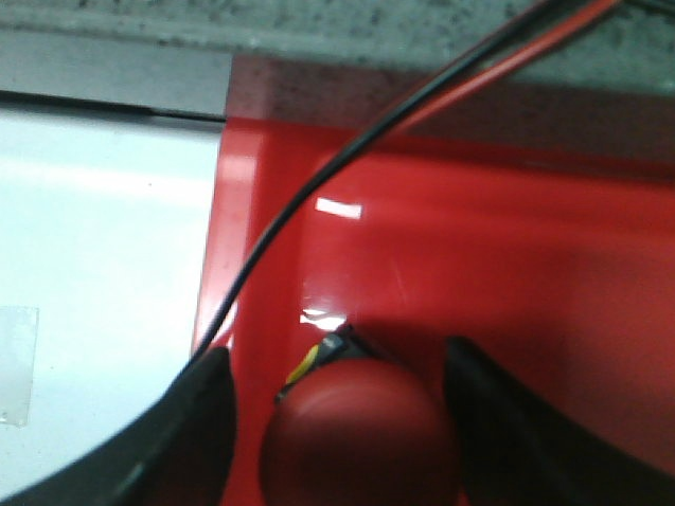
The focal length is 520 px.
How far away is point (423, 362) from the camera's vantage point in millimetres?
171

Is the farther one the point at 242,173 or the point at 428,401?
the point at 242,173

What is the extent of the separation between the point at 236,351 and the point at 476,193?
0.091 meters

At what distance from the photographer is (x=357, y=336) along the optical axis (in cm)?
14.7

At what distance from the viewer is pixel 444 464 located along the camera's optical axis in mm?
96

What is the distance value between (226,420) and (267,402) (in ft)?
0.196

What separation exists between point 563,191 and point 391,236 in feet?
0.187

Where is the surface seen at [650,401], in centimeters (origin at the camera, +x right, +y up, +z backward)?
(9.8, -4.7, -16.7)

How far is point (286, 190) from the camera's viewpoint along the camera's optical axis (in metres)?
0.156

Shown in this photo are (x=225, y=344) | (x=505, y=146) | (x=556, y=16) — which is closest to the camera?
(x=556, y=16)

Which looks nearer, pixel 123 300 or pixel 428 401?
pixel 428 401

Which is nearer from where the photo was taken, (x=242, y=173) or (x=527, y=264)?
(x=242, y=173)

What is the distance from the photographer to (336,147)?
16.0 centimetres

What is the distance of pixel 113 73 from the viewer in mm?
105

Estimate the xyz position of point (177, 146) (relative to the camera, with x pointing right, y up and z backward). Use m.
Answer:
(-0.056, 0.037, -0.182)

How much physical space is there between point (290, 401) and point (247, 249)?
0.190 feet

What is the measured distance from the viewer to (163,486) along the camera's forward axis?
7.3 cm

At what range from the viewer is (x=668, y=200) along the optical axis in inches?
6.61

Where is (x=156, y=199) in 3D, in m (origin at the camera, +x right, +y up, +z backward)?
(-0.063, 0.019, -0.181)

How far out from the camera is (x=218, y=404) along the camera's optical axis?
0.101 metres

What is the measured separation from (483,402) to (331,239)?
3.60 inches

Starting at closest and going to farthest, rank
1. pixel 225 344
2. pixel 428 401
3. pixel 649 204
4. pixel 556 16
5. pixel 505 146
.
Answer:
pixel 556 16
pixel 428 401
pixel 505 146
pixel 225 344
pixel 649 204
